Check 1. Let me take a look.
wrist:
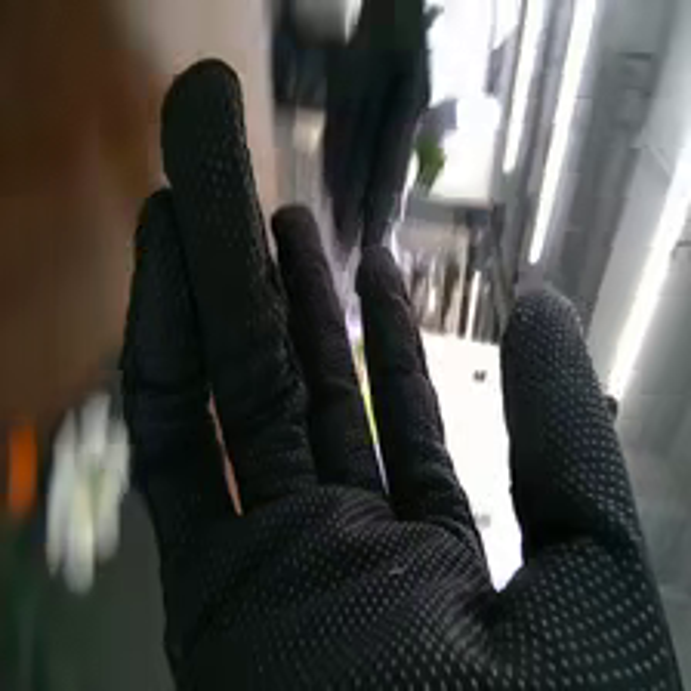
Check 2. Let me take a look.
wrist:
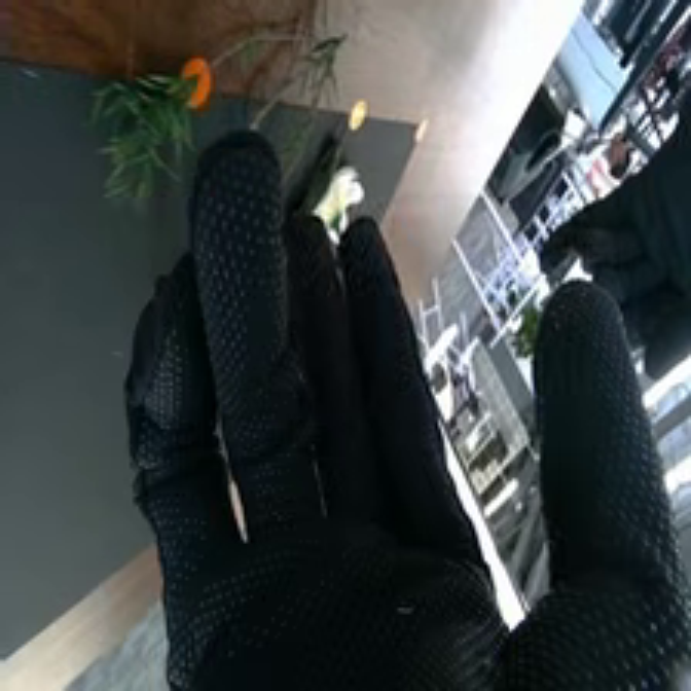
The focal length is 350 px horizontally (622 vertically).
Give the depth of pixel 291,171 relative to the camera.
0.208m.

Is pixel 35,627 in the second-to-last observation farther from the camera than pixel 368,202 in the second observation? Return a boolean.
False

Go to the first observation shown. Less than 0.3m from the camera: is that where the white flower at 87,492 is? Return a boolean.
True

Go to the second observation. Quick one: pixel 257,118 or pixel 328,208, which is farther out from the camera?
Pixel 328,208.

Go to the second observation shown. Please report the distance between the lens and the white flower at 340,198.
0.245m.

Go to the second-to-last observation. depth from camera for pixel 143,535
0.251m.

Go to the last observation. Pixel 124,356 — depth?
0.194m.

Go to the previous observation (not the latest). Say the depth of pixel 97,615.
0.213m.

